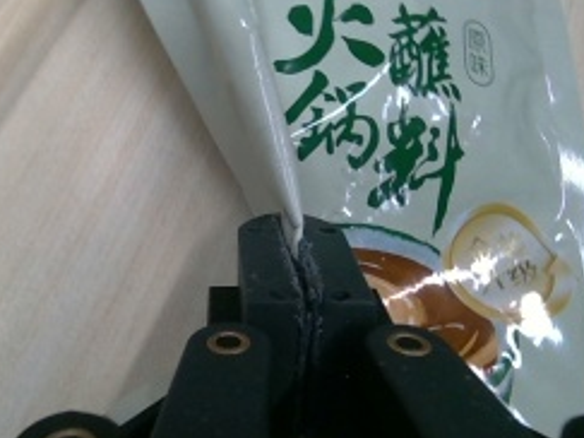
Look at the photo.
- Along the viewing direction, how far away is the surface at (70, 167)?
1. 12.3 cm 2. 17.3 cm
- 1.
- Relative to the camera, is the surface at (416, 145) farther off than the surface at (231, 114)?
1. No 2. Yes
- 2.
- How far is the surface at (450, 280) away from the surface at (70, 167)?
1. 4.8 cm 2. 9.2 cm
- 2.
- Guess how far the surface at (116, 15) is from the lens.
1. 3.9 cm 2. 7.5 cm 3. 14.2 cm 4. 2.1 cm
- 3.
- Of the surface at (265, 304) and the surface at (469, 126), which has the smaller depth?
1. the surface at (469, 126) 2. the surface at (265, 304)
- 2.
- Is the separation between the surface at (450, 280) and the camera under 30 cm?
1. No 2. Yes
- 2.
